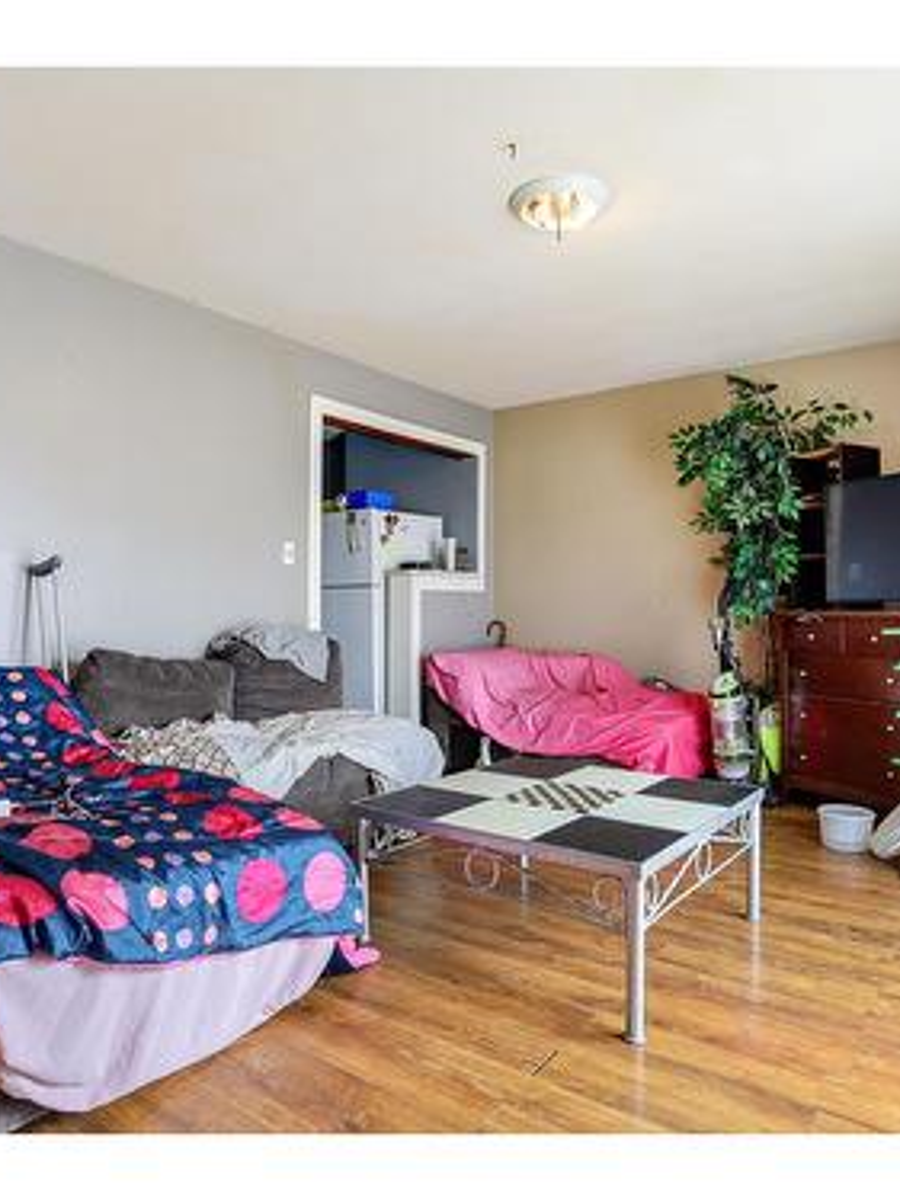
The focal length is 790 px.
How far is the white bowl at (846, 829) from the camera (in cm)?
321.5
